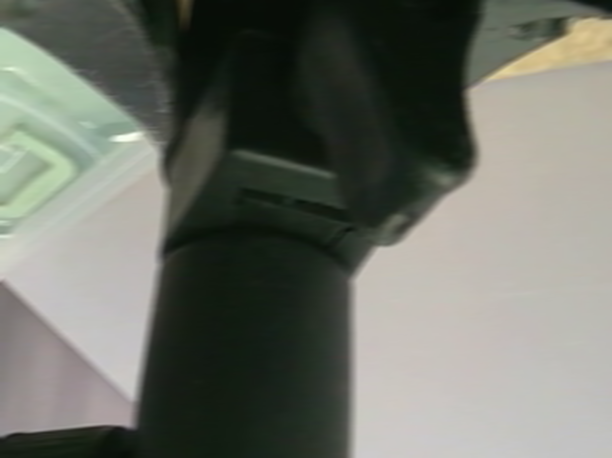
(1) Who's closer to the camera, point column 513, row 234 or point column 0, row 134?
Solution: point column 0, row 134
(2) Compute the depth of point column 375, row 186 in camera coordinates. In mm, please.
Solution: 72
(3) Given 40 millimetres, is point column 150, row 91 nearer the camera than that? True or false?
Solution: False.
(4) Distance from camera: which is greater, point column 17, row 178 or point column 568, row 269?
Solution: point column 568, row 269
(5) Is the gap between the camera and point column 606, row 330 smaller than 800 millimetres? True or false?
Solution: True.
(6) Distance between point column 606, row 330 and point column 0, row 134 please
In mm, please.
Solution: 499
